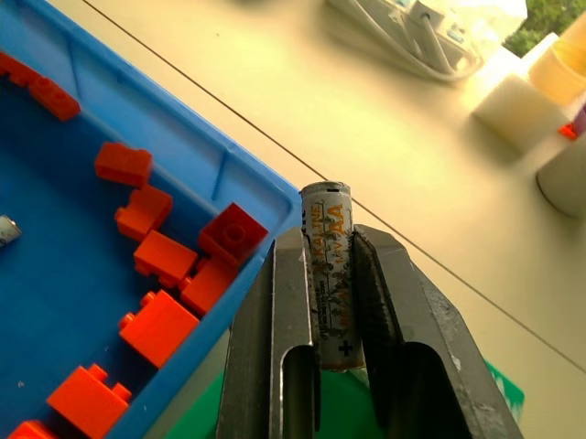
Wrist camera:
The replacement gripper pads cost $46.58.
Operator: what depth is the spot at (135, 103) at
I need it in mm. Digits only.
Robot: 215
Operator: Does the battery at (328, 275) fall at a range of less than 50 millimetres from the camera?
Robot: No
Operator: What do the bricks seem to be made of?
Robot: They seem to be made of plastic.
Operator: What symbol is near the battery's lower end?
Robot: A plus sign
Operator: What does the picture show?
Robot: A dark gripper holds a worn AAA battery beside a blue tray of red toy bricks, with a white power strip and other items on a pale table behind.
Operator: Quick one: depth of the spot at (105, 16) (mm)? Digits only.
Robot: 310
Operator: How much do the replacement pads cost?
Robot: The replacement pads cost $46.58.
